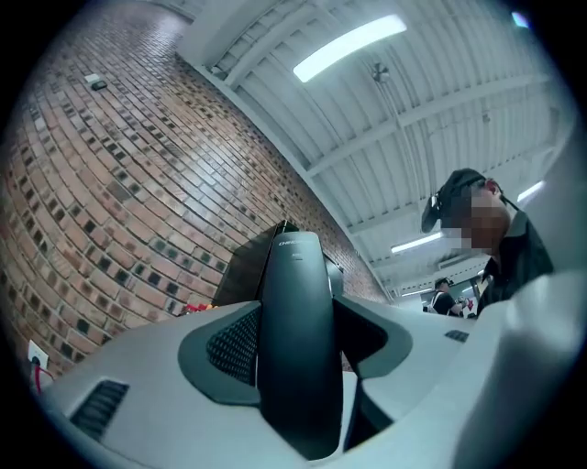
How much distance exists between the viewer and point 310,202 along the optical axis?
5.188 feet

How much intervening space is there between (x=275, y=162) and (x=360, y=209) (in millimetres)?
1811

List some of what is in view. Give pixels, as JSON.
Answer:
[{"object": "brick wall", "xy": [120, 182]}]

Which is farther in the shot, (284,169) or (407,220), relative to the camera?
(407,220)

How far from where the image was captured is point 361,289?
7.013 ft

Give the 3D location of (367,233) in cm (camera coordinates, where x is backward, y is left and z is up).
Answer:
(-276.2, -154.2, -1.4)

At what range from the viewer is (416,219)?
2.229 meters

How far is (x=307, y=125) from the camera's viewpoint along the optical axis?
1.517 m

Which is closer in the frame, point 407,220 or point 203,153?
point 203,153

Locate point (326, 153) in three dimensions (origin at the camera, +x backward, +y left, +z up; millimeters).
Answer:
(-1779, -436, 1124)

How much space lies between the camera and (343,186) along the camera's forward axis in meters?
2.116

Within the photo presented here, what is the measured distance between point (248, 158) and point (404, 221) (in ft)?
9.538

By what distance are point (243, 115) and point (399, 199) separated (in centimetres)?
260.2

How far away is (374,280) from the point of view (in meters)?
3.203

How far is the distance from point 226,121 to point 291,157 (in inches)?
34.39

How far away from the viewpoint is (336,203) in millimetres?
2400

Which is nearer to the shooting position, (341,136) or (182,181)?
(182,181)

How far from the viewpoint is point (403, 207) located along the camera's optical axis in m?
2.135
